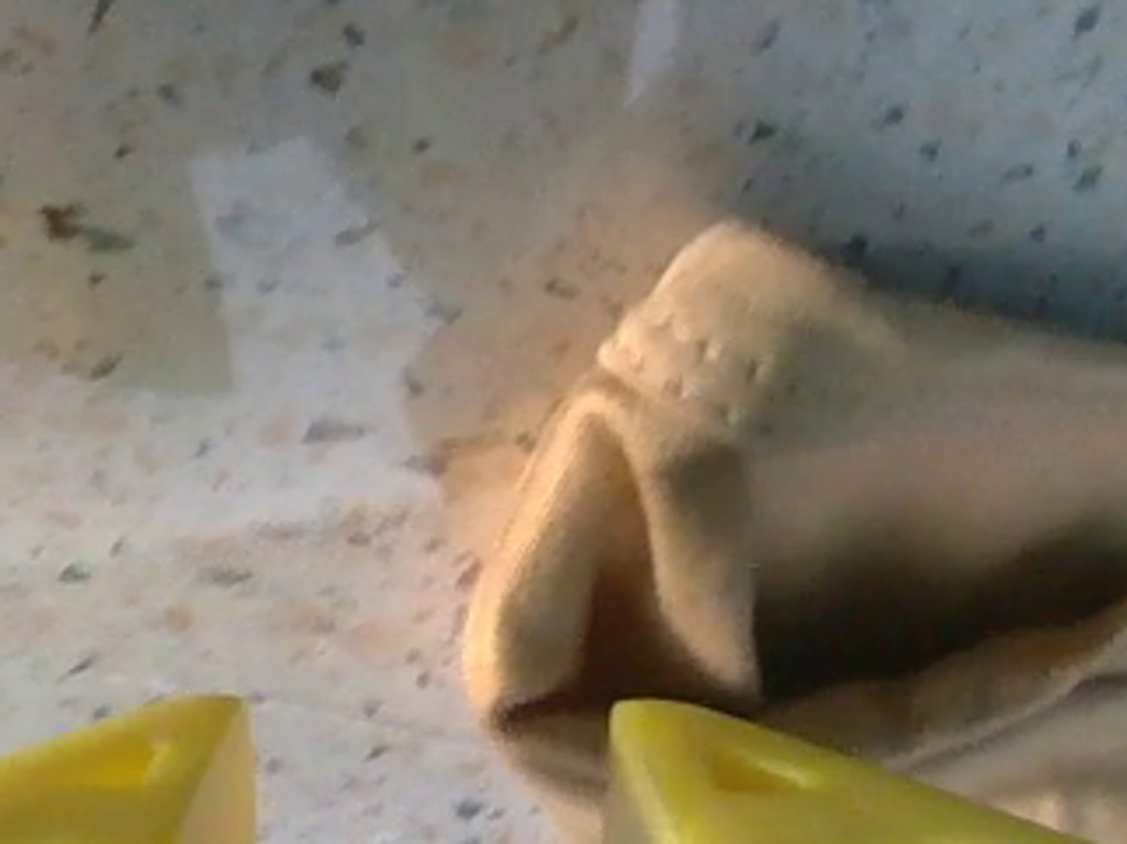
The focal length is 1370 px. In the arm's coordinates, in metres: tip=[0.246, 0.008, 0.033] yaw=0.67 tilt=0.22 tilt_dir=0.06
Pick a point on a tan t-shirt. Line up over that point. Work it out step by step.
Tan t-shirt: at (971, 481)
Where the gripper would land: (376, 517)
Offset right in the picture ~ 0.048 m
Offset up in the picture ~ 0.003 m
Picture right, in the arm's axes = (cos(yaw), sin(yaw)) = (cos(0.67), sin(0.67)) = (0.784, 0.621)
Picture up, in the arm's axes = (-sin(yaw), cos(yaw)) = (-0.621, 0.784)
Move = offset right * picture right + offset up * picture up = 0.048 * (0.784, 0.621) + 0.003 * (-0.621, 0.784) = (0.036, 0.032) m
New position = tip + move = (0.246, 0.008) + (0.036, 0.032) = (0.282, 0.040) m
Length of the move = sqrt(0.036**2 + 0.032**2) = 0.048 m
Lined up before the move (within 0.02 m)? 0.048 >= 0.02, so no
